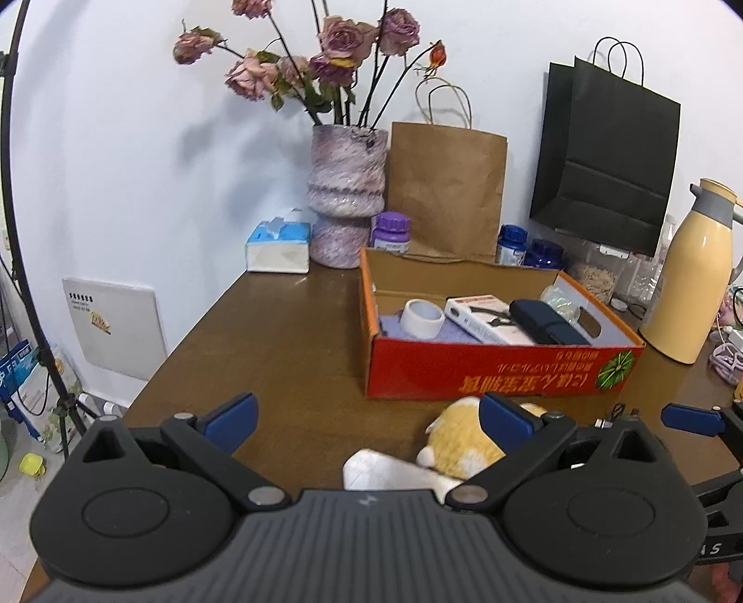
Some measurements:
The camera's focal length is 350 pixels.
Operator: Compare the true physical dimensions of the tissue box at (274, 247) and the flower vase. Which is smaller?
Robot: The tissue box
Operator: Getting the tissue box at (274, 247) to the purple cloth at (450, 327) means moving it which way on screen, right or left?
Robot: Right
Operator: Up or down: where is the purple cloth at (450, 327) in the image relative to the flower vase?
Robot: Down
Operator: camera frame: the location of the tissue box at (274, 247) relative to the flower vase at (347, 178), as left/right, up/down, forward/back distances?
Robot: Left 4.5 inches, down 4.0 inches, forward 1.0 inches
